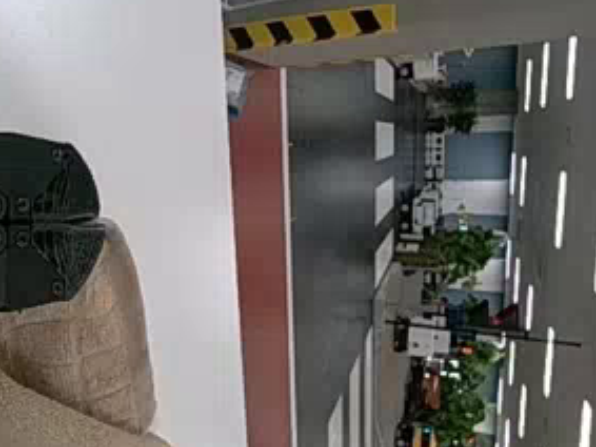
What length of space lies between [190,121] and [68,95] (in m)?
0.145

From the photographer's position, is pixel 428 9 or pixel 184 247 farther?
pixel 428 9

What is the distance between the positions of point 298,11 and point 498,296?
1012.8 centimetres

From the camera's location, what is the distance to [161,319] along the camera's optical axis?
0.396 metres

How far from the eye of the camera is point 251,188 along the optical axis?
2.591 m

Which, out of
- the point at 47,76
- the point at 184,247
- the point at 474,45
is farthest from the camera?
the point at 474,45

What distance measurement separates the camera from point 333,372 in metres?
4.500

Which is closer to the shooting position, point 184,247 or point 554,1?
point 184,247

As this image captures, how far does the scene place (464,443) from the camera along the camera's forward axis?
9.353 m

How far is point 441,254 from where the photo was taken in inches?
339.96

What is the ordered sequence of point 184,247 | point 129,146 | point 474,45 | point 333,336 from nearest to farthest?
point 129,146 < point 184,247 < point 474,45 < point 333,336

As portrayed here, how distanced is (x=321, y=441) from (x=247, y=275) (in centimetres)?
228.8

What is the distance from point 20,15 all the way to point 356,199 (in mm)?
5155

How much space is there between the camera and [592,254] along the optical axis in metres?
5.876

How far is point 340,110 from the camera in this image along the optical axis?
444.4 cm

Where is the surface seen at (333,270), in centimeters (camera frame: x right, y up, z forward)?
(32.7, -44.9, 437.5)

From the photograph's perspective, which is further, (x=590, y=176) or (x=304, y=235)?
(x=590, y=176)

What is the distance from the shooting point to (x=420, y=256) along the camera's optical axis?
335.34 inches

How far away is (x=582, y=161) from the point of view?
21.242 ft

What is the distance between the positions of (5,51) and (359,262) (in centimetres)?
536.5

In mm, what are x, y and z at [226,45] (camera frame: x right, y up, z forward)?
(-335, 827, 2090)

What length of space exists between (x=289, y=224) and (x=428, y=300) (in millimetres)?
6435

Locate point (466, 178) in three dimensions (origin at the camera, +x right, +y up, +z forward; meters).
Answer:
(4.358, 1.184, 12.341)
